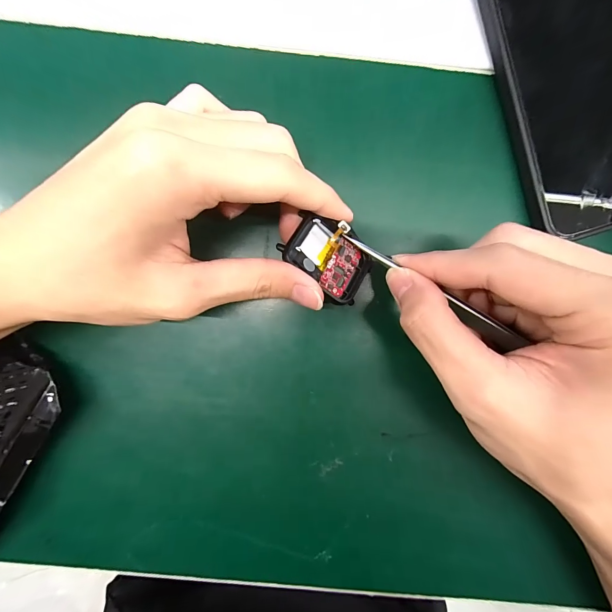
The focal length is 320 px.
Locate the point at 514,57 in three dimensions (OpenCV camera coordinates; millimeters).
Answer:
(105, -125, 159)

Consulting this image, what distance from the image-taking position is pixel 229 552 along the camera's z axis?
0.187 meters

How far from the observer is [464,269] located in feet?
0.426

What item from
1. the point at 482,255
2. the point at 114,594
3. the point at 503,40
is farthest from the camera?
the point at 114,594

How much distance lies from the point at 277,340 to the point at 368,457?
85 mm

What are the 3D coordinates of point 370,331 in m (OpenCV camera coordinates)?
(0.037, 0.015, 0.183)

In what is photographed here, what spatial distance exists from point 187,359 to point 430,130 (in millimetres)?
186

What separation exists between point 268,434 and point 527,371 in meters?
0.129

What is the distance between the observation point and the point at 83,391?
0.592 ft

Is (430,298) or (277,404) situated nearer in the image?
(430,298)

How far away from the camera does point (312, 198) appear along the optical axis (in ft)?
0.460

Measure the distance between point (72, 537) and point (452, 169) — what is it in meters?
0.304

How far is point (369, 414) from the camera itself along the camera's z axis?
0.596 feet

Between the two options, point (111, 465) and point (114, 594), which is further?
point (114, 594)

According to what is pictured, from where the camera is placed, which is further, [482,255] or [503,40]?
[503,40]

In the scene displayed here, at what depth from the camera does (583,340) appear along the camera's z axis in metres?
0.107

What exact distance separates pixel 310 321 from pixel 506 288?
0.314ft

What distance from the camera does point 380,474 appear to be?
0.183m

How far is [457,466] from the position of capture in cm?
18.4

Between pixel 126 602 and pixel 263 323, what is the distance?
356mm

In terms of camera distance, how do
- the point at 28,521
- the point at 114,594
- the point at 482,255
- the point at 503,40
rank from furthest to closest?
the point at 114,594 > the point at 28,521 > the point at 503,40 > the point at 482,255

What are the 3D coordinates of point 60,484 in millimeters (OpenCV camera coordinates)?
(-143, 104, 184)

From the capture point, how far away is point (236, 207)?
0.160 meters
